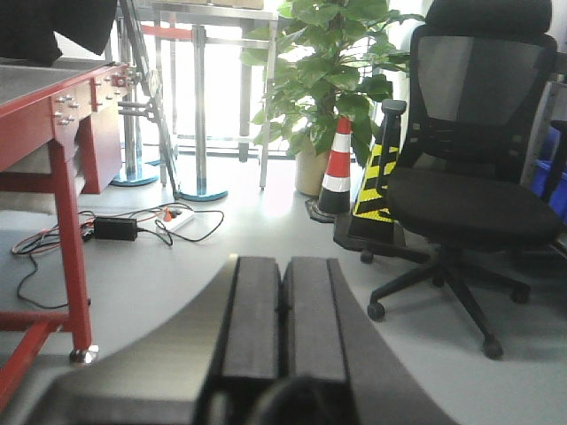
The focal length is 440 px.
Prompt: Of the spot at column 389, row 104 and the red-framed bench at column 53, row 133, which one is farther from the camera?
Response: The spot at column 389, row 104.

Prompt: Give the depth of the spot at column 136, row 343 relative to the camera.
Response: Approximately 0.08 m.

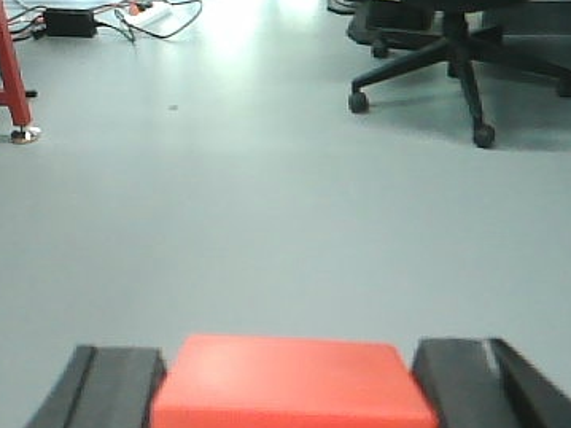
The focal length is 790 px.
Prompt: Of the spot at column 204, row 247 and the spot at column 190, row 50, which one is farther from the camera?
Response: The spot at column 190, row 50.

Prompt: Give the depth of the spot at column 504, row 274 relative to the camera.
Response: Approximately 1.61 m.

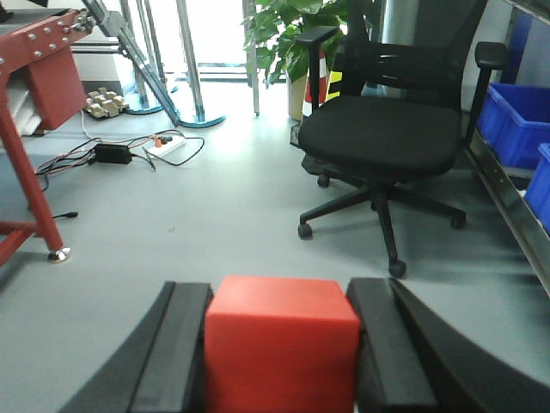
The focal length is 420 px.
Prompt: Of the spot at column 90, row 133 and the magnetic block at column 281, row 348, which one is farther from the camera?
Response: The spot at column 90, row 133.

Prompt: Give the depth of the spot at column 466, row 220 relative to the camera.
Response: Approximately 1.66 m.

